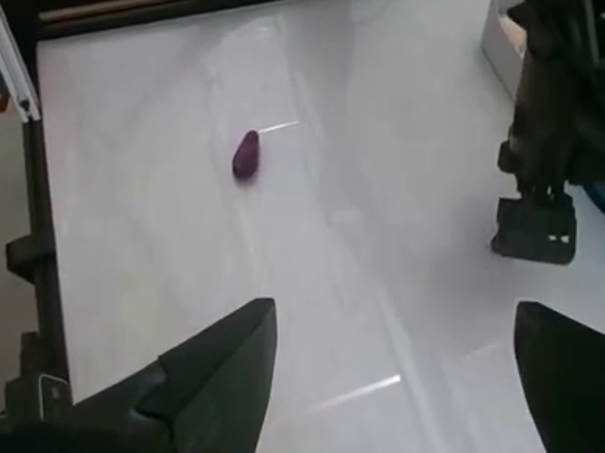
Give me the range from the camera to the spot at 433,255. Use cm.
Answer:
48.5
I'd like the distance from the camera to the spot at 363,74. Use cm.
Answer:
59.0
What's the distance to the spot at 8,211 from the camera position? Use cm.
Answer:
150.2
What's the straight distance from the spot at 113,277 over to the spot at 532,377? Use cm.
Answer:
44.0
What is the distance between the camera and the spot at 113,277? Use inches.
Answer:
18.8
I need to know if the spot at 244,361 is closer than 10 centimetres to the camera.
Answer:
Yes.
